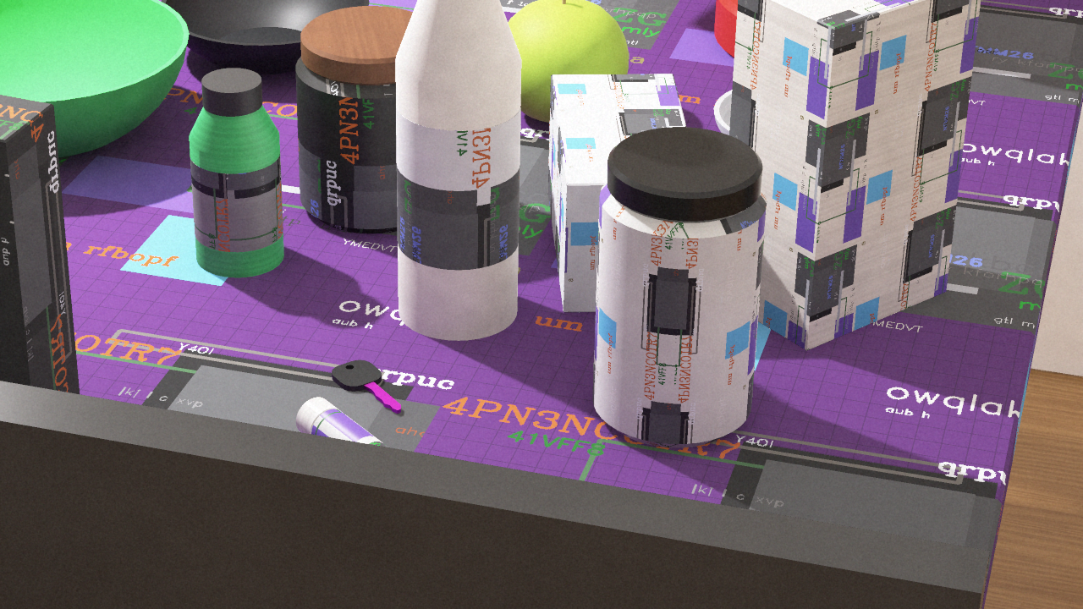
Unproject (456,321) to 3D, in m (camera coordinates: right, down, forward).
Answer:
(-0.042, 0.009, 1.188)

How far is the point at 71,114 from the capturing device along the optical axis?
4.266 feet

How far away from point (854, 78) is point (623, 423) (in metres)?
0.194

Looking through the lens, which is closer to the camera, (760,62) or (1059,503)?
(760,62)

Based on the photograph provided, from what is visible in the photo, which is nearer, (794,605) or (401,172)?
(794,605)

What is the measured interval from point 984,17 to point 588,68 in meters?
0.326

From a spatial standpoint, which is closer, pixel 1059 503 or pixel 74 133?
pixel 74 133

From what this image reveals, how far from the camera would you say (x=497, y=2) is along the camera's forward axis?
1.131 metres

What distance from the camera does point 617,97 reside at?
1.270 metres

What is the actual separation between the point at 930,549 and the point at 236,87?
633 mm

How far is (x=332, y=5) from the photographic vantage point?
4.938ft

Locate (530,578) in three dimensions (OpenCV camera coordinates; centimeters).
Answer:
(-0.3, 7.7, 67.7)

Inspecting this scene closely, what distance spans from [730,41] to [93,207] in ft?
1.362

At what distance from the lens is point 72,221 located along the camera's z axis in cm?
129.4

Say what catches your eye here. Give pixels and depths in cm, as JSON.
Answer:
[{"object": "jar", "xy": [678, 286], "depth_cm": 106.5}]

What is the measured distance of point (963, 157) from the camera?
1381mm

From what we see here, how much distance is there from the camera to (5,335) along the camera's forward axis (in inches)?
40.39

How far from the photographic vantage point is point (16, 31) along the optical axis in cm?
142.9
